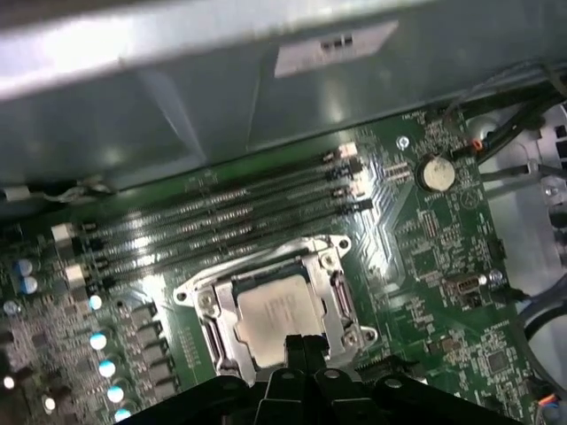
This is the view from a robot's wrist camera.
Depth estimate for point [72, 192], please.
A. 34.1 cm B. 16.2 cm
B. 16.2 cm

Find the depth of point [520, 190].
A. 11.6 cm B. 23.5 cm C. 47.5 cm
B. 23.5 cm

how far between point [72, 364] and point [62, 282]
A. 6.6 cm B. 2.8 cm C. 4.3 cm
C. 4.3 cm

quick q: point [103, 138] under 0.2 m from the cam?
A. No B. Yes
B. Yes

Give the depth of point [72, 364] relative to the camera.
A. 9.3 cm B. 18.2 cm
B. 18.2 cm

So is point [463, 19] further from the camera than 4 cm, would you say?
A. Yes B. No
A. Yes

